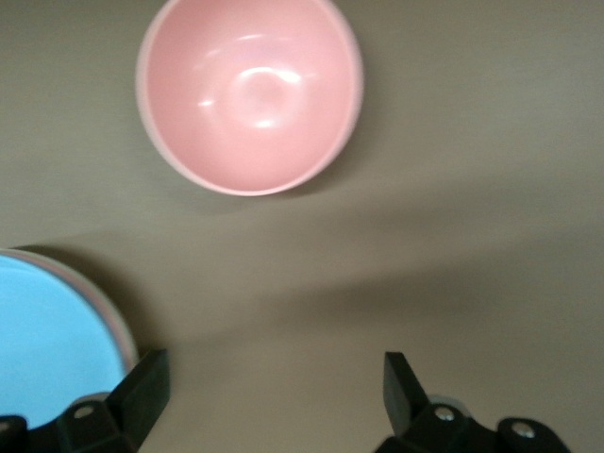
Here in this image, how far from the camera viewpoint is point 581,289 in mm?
279

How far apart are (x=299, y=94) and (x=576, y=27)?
8.12 inches

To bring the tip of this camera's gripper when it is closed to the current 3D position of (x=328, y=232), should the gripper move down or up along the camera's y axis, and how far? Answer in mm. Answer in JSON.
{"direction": "up", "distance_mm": 56}

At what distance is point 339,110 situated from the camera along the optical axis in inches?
9.21

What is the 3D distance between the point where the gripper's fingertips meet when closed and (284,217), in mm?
139

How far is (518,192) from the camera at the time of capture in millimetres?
274

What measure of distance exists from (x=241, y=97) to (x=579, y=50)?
0.818 ft

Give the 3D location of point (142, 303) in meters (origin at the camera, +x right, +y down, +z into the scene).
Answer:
(-0.133, 0.062, 0.297)

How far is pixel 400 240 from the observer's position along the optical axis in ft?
0.929

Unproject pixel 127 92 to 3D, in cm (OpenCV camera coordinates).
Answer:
(-13.5, -10.4, 27.8)

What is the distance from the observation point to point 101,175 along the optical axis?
0.286 meters

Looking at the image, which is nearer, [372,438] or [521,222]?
[521,222]

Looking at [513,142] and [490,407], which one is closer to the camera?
[513,142]

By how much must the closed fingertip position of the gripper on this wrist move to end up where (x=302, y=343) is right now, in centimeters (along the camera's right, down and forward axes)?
(0.9, 3.3, 13.2)

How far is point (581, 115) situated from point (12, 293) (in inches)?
17.95

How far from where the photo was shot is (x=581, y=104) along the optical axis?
267mm

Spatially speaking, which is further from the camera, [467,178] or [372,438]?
[372,438]

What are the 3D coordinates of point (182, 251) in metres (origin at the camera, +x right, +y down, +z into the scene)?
(-0.097, 0.019, 0.291)

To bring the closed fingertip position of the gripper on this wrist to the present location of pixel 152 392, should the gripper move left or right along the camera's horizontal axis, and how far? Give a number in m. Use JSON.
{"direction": "left", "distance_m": 0.045}

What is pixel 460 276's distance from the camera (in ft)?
0.929

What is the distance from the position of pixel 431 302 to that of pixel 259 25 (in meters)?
0.241

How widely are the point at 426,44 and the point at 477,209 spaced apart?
5.08 inches

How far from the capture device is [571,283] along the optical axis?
0.915 ft

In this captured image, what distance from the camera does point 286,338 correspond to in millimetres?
295

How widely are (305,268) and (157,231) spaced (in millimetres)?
121
